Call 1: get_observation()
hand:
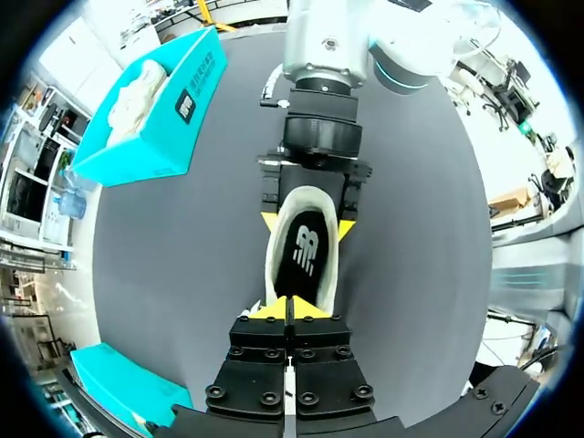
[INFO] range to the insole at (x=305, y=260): 23.8 cm
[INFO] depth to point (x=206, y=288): 27.4 cm
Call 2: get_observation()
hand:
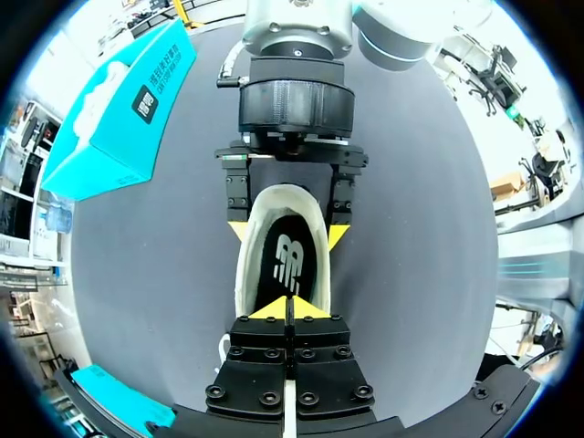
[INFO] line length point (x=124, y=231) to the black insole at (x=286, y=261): 27.9 cm
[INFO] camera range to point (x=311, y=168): 24.5 cm
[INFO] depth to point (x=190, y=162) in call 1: 31.7 cm
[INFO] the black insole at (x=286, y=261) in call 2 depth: 18.3 cm
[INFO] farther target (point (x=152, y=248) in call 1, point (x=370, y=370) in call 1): point (x=152, y=248) in call 1
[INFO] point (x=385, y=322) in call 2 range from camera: 21.2 cm
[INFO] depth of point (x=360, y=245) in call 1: 27.5 cm
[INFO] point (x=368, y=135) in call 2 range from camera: 25.4 cm
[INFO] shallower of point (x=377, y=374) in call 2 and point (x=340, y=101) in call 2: point (x=340, y=101) in call 2
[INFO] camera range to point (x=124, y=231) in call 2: 23.3 cm
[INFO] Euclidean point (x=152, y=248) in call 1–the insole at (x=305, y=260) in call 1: 27.9 cm
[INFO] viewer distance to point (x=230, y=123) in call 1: 32.8 cm
